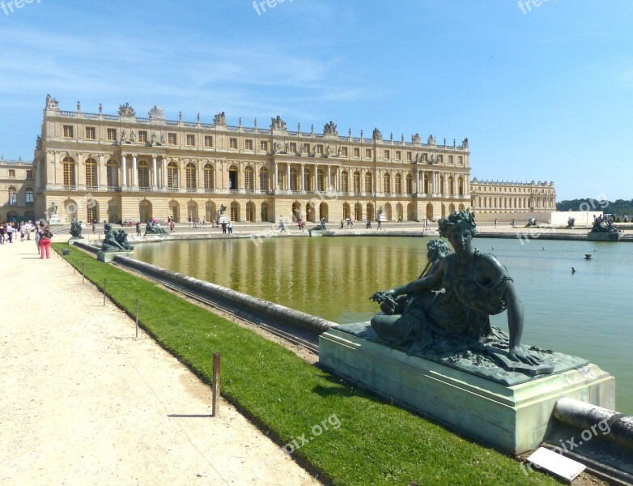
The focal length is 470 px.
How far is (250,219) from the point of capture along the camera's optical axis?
220 ft

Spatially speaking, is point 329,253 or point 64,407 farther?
point 329,253

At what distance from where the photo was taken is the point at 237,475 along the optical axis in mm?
3564

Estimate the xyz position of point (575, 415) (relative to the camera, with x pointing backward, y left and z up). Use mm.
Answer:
(-3594, -1977, -1317)

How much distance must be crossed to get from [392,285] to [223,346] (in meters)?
6.82

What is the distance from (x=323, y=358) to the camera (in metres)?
5.94

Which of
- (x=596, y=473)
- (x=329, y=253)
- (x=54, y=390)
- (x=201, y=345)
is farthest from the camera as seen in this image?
(x=329, y=253)

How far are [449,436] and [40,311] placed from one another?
29.2 feet

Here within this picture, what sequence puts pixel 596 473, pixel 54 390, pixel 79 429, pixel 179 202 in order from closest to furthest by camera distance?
1. pixel 596 473
2. pixel 79 429
3. pixel 54 390
4. pixel 179 202

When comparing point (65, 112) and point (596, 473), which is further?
point (65, 112)

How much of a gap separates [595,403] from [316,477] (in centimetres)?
246

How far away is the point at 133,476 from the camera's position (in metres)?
3.55

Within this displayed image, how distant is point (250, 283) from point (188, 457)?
30.9 feet

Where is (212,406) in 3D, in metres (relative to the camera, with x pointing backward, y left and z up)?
(-4.72, 1.04, -1.63)

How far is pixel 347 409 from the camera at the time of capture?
449 centimetres

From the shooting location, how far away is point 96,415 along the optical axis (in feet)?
15.2

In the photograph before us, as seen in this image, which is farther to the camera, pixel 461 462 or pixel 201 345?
pixel 201 345

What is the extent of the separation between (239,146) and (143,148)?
42.5ft

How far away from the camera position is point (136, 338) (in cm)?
754

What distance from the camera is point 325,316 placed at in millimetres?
9102

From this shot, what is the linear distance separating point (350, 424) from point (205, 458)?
49.7 inches

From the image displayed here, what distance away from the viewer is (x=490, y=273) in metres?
4.16

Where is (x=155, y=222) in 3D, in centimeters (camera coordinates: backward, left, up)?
(-4403, 1500, 193)
